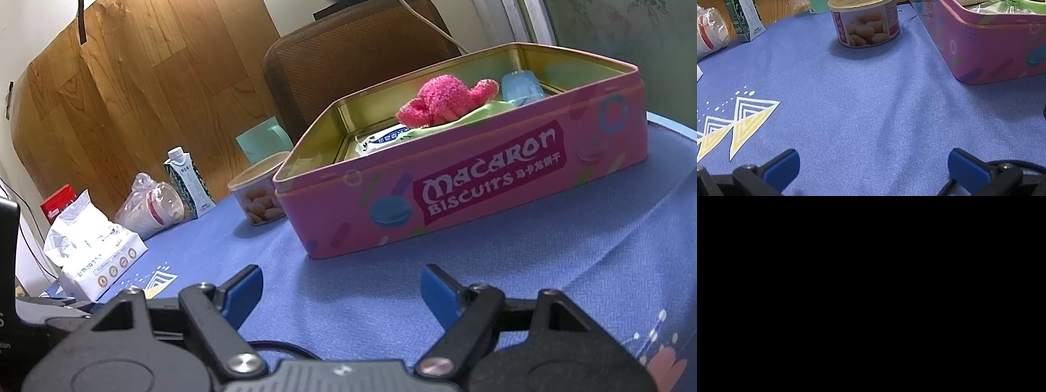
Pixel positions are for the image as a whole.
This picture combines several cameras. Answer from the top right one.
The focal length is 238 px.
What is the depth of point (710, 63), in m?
0.34
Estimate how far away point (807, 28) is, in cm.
35.7
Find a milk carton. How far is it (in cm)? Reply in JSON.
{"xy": [742, 9], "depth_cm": 35.3}
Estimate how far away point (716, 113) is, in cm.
22.5
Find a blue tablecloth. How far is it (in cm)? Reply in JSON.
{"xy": [865, 100], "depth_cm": 20.6}
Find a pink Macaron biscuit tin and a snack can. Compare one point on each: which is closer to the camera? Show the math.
Pink Macaron biscuit tin: pixel (1015, 49), depth ≈ 17.6 cm
Snack can: pixel (867, 17), depth ≈ 25.1 cm
Depths: 17.6 < 25.1
Answer: pink Macaron biscuit tin
